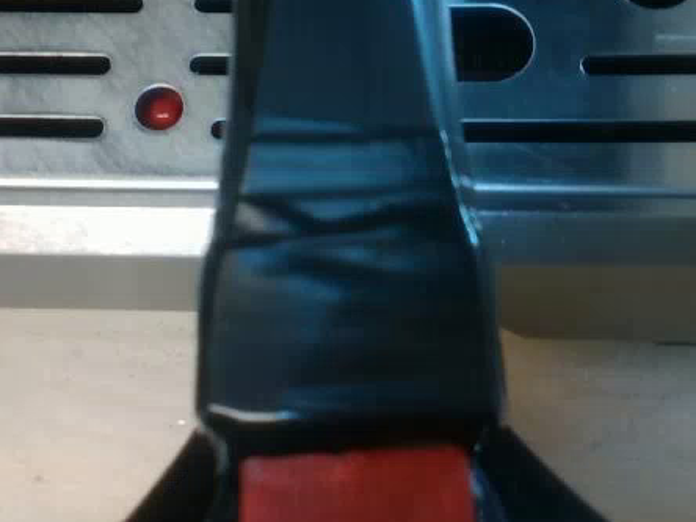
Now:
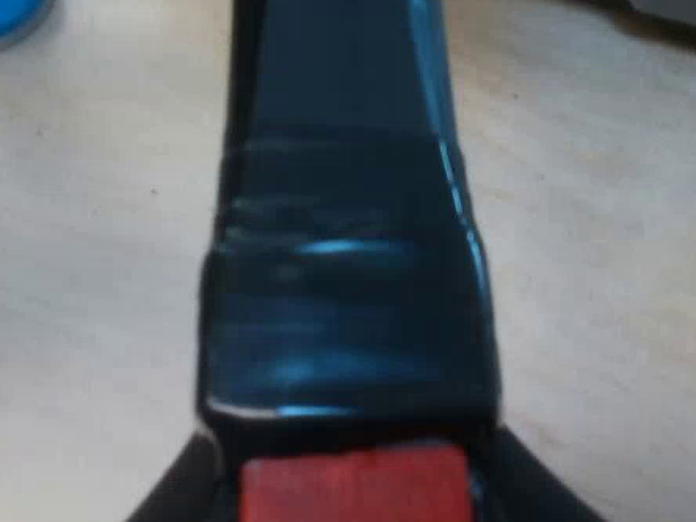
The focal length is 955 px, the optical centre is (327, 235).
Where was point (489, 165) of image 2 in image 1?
out of view
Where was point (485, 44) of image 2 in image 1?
hidden
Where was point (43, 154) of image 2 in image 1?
out of view
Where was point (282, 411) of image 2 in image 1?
moved
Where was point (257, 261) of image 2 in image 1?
moved
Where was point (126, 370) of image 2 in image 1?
out of view
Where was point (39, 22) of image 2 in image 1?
out of view
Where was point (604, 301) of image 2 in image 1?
out of view
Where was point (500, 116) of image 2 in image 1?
hidden
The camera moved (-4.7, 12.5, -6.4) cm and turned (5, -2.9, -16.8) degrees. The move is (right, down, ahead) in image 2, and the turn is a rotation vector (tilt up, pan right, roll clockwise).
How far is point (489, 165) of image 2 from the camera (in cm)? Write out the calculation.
In image 1: out of view, so can't triangulate
Depth by eye ~ 29.2 cm
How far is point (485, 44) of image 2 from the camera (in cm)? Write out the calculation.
In image 1: hidden, so can't triangulate
Depth by eye ~ 30.9 cm
